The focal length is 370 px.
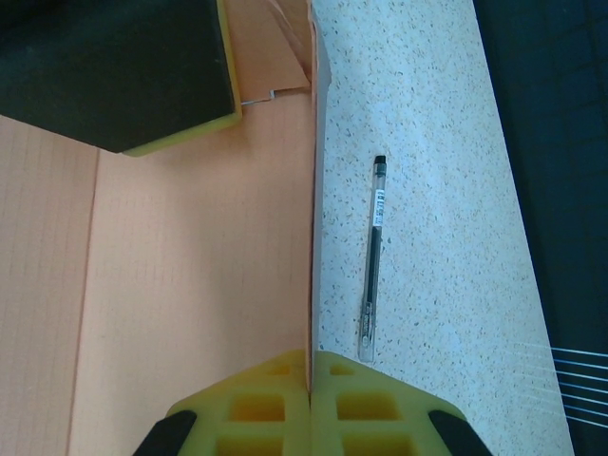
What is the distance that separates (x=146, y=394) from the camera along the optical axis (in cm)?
13.6

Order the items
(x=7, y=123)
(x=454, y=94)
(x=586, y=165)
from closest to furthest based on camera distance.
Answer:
(x=7, y=123)
(x=454, y=94)
(x=586, y=165)

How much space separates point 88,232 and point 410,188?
0.232 m

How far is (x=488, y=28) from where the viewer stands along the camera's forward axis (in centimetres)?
42.0

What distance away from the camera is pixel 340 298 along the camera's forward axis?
24.0 cm

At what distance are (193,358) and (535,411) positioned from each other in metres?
0.463

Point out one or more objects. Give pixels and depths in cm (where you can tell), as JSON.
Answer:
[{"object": "clear-barrelled black pen", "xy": [372, 257]}, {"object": "salmon-pink cardboard paper box", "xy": [191, 267], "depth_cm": 13.8}]

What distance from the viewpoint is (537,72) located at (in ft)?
1.323

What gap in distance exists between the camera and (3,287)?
123mm

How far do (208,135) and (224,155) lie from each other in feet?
0.035

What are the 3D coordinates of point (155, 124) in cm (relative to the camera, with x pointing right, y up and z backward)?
(-3.7, 2.7, -9.2)

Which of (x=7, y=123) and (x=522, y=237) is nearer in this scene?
(x=7, y=123)

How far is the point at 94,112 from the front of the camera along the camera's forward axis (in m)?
0.084

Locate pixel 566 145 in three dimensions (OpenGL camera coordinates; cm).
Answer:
(29.0, 9.6, -40.9)

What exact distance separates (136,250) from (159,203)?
0.066ft

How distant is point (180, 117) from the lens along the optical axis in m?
0.091

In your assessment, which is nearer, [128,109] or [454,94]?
[128,109]

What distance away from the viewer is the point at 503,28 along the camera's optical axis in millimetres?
411
